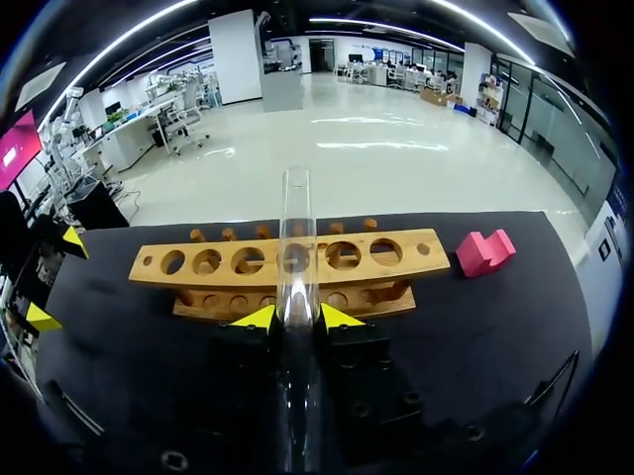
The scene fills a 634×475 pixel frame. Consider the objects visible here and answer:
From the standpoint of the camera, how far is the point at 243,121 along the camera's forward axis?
2.976m

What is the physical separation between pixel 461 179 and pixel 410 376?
2355 millimetres

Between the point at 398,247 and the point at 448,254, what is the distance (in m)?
0.146

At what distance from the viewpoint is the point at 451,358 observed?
0.133 m

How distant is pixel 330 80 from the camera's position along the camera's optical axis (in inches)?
187.19

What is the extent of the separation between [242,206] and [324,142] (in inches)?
51.01

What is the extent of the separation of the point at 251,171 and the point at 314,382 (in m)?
1.944

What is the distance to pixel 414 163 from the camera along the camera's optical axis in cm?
190.7

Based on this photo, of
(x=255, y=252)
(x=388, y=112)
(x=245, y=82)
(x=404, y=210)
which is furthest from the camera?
(x=245, y=82)

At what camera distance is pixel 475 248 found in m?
0.177

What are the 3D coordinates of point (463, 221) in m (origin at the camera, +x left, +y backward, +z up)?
(-0.244, -0.253, 0.014)

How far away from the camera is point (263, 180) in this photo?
5.696 feet

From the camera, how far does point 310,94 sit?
12.479 ft

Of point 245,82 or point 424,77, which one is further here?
point 424,77

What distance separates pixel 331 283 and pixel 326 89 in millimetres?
5305

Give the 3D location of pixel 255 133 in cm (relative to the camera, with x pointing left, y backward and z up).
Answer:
(65.1, -253.0, 130.0)

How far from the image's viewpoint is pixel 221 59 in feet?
10.305

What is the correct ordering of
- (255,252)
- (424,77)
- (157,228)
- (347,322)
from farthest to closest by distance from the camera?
1. (424,77)
2. (157,228)
3. (255,252)
4. (347,322)

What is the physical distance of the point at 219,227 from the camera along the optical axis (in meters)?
0.264

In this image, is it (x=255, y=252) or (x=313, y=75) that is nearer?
(x=255, y=252)

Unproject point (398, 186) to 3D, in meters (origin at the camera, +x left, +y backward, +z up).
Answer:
(-0.809, -1.636, 0.375)

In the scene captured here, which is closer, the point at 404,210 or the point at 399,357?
the point at 399,357

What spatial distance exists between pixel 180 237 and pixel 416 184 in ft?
6.193
